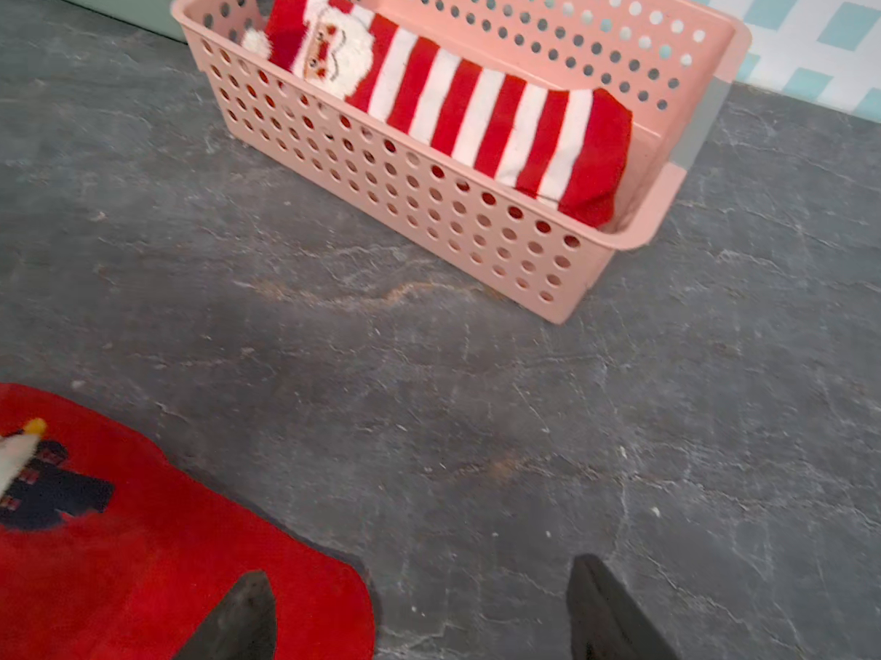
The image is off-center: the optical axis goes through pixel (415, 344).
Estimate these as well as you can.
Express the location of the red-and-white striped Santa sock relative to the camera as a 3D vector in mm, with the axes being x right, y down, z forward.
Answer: (35, -134, 311)
